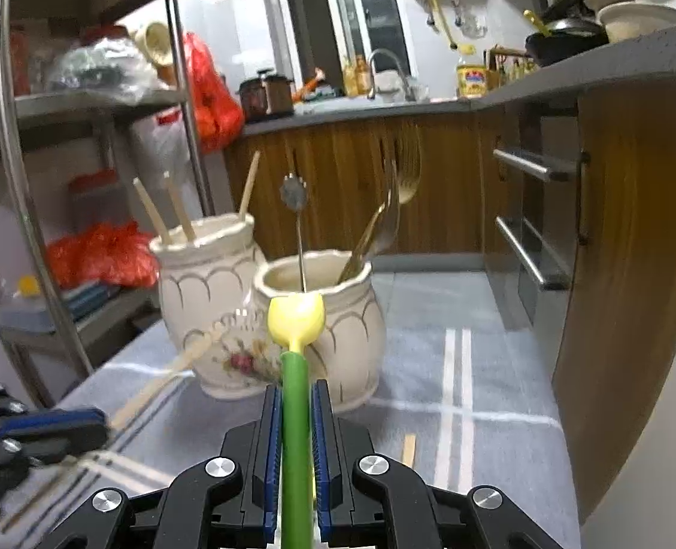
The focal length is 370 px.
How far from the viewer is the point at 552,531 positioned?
135 mm

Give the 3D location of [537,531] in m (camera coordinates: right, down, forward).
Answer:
(0.043, 0.050, 0.053)

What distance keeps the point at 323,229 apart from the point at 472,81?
1085 millimetres

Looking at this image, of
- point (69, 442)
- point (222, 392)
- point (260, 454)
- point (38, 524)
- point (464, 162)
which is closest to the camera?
point (260, 454)

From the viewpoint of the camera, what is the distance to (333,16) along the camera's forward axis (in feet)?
6.282

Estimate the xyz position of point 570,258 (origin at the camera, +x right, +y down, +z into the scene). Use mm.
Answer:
(419, -38, 568)

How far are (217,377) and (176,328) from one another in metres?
0.049

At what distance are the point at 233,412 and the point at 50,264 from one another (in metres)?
0.477

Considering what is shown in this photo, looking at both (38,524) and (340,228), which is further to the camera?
(340,228)

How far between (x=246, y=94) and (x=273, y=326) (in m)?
1.834

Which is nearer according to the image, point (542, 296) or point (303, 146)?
point (542, 296)

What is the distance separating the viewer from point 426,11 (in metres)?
1.683

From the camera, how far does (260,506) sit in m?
0.066

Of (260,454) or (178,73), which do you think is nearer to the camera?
(260,454)

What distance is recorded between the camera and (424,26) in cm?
173.2

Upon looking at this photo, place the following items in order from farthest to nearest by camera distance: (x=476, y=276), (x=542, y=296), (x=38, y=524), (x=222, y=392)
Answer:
(x=476, y=276) → (x=542, y=296) → (x=222, y=392) → (x=38, y=524)

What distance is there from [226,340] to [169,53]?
1416 millimetres

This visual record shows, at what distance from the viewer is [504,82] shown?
5.158ft

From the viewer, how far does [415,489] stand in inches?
2.71

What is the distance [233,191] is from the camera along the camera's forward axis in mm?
1777

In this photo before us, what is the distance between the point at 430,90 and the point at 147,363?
2.050m

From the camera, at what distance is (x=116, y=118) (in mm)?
884

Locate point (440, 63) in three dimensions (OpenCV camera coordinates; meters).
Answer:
(0.604, -1.199, 1.797)
